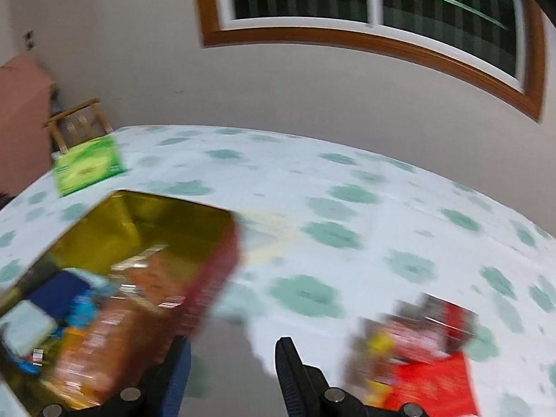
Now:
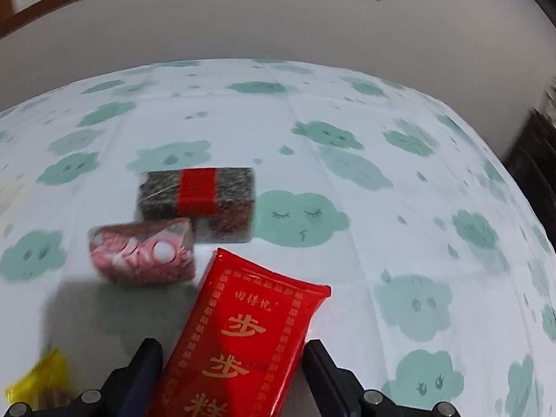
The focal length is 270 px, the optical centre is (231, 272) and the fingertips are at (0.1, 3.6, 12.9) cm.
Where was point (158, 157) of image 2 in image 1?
[403, 262]
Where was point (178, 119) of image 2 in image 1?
[412, 231]
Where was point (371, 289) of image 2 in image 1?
[497, 397]
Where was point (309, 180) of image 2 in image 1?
[485, 316]
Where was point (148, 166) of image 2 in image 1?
[398, 267]
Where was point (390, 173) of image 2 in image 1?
[525, 323]
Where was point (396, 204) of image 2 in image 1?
[523, 347]
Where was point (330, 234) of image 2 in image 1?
[487, 357]
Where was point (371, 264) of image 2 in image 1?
[501, 382]
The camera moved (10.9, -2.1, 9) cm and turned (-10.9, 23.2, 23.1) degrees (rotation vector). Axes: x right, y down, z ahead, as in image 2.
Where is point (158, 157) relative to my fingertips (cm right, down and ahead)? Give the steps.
In image 1: (403, 262)
Lens distortion: too large to triangulate
Depth by eye ≈ 19.5 cm
Right of the camera ≈ -5.8 cm
Down from the camera ≈ -9.2 cm
Offset = (right, down, depth) - fingertips = (-5.8, -9.2, 19.5) - (0.1, 3.6, 12.9) = (-5.9, -12.8, 6.6) cm
Is that point where the fingertips would close? no
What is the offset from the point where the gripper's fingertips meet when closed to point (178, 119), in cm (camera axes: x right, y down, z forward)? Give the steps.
In image 1: (412, 231)
Lens distortion: too large to triangulate
Depth by eye ≈ 22.5 cm
Right of the camera ≈ -5.0 cm
Down from the camera ≈ -14.6 cm
Offset = (right, down, depth) - fingertips = (-5.0, -14.6, 22.5) - (0.1, 3.6, 12.9) = (-5.1, -18.2, 9.6) cm
Is that point where the fingertips would close? no
